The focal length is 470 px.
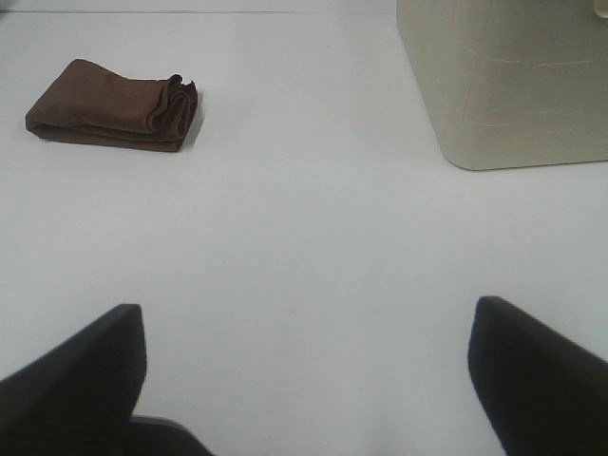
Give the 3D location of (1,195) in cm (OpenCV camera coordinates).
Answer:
(-30.2, -1.6, 47.9)

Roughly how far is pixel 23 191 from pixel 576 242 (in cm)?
52.4

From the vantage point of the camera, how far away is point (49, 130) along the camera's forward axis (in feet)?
1.716

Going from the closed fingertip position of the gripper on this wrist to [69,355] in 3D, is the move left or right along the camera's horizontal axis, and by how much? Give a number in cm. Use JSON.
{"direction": "left", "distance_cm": 4.4}

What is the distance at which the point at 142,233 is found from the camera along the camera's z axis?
17.41 inches

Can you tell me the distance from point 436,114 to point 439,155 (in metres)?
0.043

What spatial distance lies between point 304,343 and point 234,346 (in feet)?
0.179

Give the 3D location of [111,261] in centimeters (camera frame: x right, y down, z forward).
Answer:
(-17.1, 4.4, 42.4)

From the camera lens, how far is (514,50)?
361 mm

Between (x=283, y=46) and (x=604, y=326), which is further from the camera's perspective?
(x=283, y=46)

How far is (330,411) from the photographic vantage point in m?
0.337

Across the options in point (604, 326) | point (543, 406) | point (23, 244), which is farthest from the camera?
point (23, 244)

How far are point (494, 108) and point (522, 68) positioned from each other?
0.042 metres

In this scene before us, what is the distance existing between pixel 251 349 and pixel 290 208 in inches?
5.58

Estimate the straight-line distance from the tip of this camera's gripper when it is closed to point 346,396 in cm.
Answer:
24.6

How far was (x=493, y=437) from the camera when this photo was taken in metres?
0.322

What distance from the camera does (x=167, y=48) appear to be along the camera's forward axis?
633mm

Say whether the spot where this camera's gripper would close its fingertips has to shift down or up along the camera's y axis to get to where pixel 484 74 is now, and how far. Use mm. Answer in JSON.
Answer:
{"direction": "up", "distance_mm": 141}

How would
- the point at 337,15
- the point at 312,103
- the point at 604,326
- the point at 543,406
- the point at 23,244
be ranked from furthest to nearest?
the point at 337,15 > the point at 312,103 > the point at 23,244 > the point at 604,326 > the point at 543,406

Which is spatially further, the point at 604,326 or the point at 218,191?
the point at 218,191

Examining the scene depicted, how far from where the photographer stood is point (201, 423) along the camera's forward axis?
1.101 ft

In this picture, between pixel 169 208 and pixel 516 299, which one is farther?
pixel 169 208

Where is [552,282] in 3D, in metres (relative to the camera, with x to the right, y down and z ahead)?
(0.203, 0.058, 0.393)

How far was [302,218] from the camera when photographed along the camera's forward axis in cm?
44.6

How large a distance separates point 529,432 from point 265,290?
31.5 centimetres

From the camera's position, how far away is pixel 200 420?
0.337 m

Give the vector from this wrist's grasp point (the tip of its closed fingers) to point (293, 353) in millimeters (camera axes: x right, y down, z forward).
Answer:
(-9, 77, 244)
